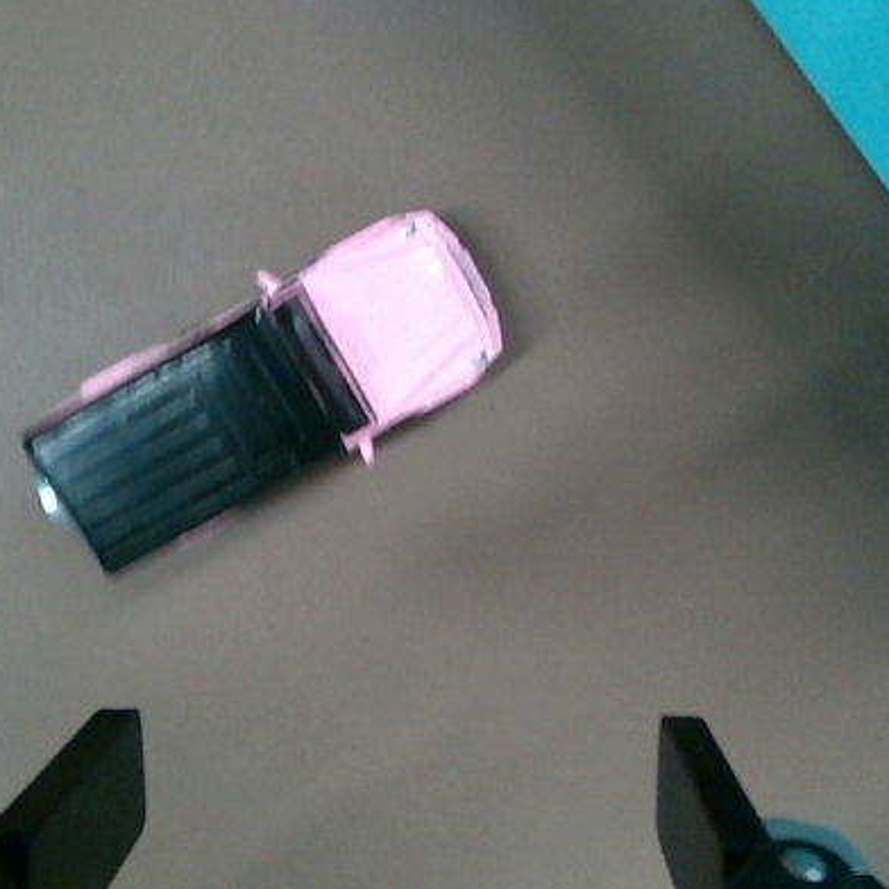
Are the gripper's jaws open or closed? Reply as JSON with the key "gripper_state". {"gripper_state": "open"}
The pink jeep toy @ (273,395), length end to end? Approximately 13.1 centimeters.
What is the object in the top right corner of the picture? a flat, bright blue surface
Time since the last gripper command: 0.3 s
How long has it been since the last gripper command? It has been 0.3 s since the last gripper command.
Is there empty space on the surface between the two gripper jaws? Yes, the surface between the two jaws is empty.
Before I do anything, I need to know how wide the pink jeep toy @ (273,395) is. Approximately 4.5 centimeters.
